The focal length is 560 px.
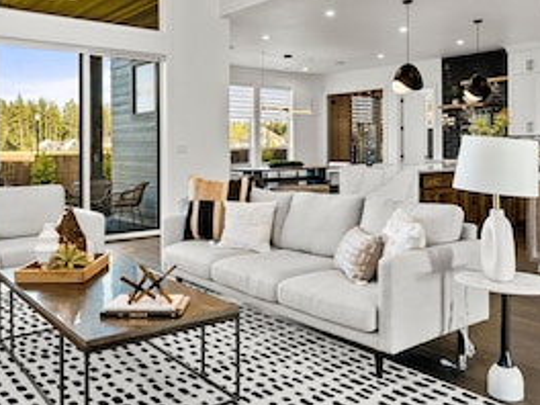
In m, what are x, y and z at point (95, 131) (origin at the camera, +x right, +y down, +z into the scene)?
(-2.01, -0.83, 6.42)

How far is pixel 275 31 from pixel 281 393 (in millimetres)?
6606

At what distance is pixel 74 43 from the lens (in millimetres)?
5950

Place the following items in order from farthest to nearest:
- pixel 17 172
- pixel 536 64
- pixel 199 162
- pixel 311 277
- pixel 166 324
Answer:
1. pixel 536 64
2. pixel 199 162
3. pixel 17 172
4. pixel 311 277
5. pixel 166 324

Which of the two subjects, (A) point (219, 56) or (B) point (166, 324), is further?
(A) point (219, 56)

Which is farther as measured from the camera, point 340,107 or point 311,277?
point 340,107

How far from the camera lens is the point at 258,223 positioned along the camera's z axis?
411 cm

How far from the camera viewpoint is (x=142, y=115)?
6.72 metres

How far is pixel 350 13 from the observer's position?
23.7 feet

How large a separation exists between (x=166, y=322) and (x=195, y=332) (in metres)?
1.09

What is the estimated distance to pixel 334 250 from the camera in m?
3.82

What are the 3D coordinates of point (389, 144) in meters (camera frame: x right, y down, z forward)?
(2.52, -1.26, 11.72)

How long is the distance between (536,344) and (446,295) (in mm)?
794

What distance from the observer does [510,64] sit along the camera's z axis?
904 cm

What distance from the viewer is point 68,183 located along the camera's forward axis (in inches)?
245

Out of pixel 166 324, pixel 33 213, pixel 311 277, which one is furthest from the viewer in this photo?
pixel 33 213

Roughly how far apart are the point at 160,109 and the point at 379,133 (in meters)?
6.56

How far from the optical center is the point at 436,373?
9.78ft

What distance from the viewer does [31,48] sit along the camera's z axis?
580cm

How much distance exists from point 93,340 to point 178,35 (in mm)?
5087

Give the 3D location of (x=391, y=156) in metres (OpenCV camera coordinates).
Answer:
(2.56, -1.00, 11.73)

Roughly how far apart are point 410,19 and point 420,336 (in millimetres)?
5812

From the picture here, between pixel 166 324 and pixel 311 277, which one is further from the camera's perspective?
pixel 311 277
